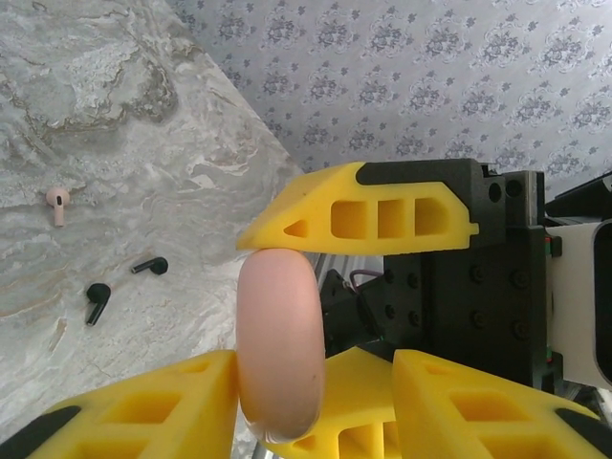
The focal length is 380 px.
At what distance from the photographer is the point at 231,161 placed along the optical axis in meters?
0.516

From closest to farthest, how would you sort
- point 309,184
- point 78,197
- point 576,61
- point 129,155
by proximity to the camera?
point 309,184
point 78,197
point 129,155
point 576,61

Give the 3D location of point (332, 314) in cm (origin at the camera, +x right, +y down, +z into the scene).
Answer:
(2.9, 11.1, 49.8)

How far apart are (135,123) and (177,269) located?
0.171m

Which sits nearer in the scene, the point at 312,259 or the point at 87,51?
the point at 87,51

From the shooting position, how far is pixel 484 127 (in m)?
0.637

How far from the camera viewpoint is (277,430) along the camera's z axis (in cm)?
8.5

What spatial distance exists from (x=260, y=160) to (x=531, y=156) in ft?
1.527

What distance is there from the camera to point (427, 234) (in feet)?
0.350

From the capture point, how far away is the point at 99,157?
0.353 meters

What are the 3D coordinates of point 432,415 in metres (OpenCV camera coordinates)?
(0.020, 0.031, 0.062)

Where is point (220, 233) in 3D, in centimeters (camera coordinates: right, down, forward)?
(-10.4, 0.4, 43.5)

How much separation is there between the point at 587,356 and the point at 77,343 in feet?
0.984

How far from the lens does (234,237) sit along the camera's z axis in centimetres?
45.2

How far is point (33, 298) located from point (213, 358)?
24.5 cm

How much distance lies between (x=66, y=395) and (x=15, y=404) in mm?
27

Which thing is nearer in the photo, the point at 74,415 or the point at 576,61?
the point at 74,415

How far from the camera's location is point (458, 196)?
107 millimetres

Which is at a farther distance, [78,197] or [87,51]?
[87,51]

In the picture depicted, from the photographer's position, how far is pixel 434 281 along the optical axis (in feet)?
0.488

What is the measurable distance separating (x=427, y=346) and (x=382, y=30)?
57.1cm

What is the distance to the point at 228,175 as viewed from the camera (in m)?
0.496

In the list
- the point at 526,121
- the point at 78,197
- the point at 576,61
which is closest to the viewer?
the point at 78,197
